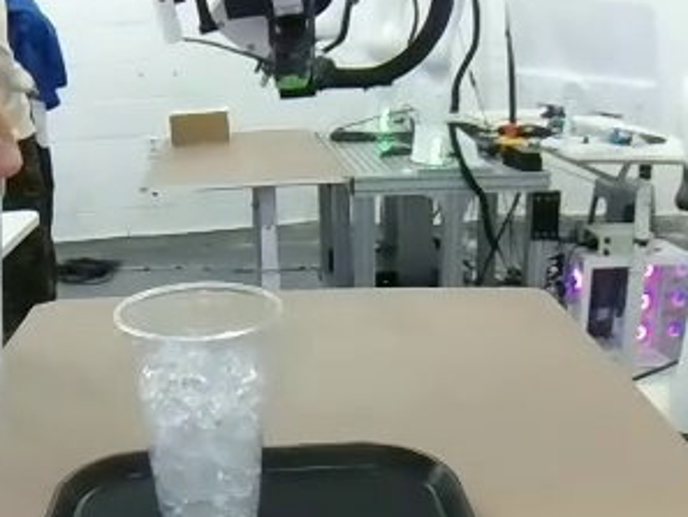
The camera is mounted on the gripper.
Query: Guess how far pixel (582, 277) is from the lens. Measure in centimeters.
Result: It's roughly 279.0 centimeters from the lens.
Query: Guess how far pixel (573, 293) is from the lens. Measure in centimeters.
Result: It's roughly 283.4 centimeters from the lens.
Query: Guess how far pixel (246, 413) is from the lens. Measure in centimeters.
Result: It's roughly 44.2 centimeters from the lens.
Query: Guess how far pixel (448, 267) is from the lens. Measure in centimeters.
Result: It's roughly 255.3 centimeters from the lens.
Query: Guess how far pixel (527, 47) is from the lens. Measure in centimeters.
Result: It's roughly 282.1 centimeters from the lens.
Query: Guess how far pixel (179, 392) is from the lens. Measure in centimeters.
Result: It's roughly 42.4 centimeters from the lens.
